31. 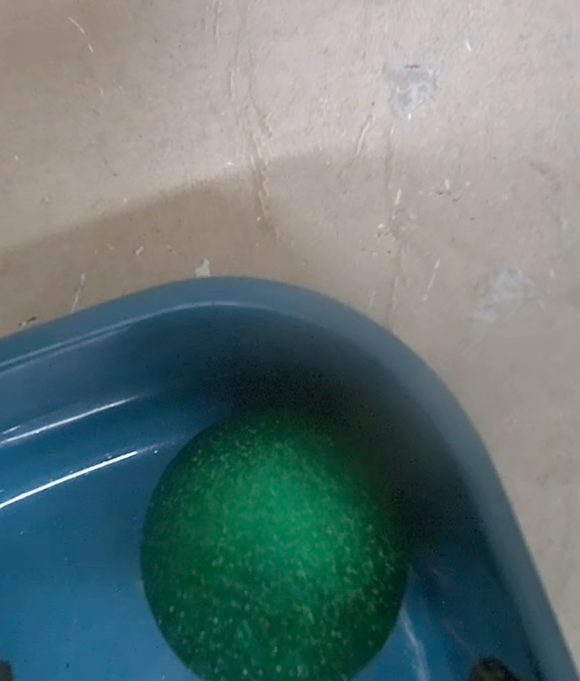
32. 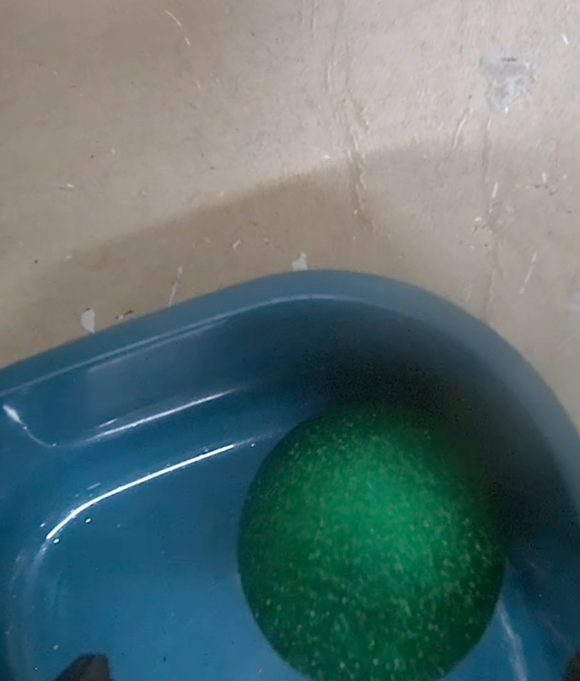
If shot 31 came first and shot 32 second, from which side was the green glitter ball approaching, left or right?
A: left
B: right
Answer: A: left
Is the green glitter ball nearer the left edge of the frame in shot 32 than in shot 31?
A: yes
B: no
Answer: B: no
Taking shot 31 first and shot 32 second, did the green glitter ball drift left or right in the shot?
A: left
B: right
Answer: B: right
